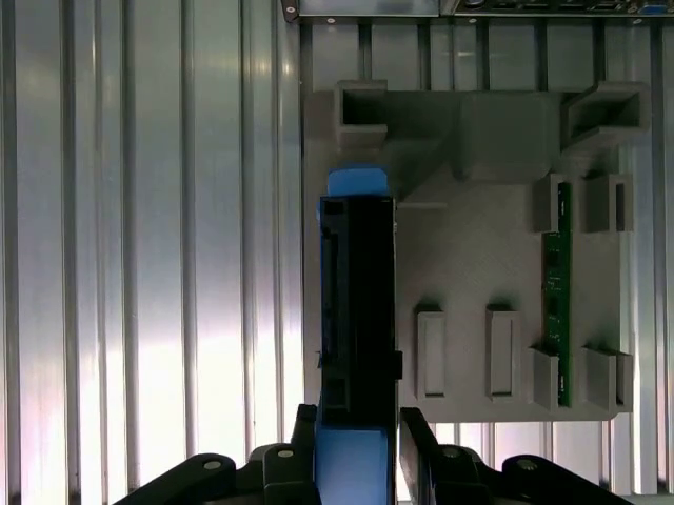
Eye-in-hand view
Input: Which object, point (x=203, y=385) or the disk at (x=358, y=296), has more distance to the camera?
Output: Point (x=203, y=385) is the more distant one.
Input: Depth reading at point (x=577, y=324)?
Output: I'd estimate 27.2 cm.
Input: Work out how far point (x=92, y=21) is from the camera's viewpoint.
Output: Roughly 27.6 cm.
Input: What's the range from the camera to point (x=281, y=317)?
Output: 27.8 cm.
